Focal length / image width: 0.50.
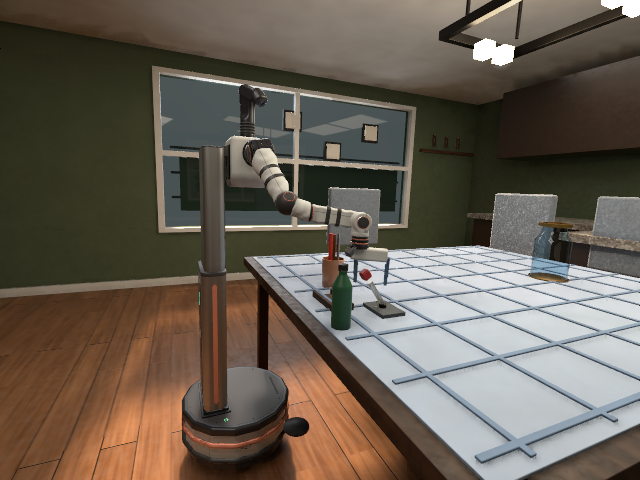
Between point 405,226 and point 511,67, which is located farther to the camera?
point 405,226

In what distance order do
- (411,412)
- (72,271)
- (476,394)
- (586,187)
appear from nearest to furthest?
(411,412) → (476,394) → (72,271) → (586,187)

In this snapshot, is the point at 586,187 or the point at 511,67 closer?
the point at 511,67

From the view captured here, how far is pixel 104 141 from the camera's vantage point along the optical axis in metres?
3.615

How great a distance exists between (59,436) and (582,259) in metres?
3.406

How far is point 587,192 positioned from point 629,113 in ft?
3.714

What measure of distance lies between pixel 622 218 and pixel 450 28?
1.702 metres

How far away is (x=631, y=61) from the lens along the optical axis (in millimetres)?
3221

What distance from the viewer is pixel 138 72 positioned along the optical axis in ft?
11.939

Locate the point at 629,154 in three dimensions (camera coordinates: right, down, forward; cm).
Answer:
(347.7, -96.0, 373.4)

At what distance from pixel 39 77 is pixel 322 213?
3.845 metres

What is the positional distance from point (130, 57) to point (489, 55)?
358.2cm

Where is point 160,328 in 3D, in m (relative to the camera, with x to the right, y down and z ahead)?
(-1.365, 0.758, 2.845)

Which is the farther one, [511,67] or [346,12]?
[511,67]

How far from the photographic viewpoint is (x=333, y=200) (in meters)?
2.915

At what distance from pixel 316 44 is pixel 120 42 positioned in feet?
6.855

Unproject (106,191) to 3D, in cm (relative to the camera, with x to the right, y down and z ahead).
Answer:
(-237.2, -53.9, 369.3)

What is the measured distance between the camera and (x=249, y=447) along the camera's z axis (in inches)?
55.78

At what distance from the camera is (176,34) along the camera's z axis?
130.66 inches

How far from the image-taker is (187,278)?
4.133 metres

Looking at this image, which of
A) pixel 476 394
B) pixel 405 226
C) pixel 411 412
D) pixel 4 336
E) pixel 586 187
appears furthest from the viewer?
pixel 405 226

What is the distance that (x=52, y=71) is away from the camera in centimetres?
335.4

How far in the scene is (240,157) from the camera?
135.3 centimetres
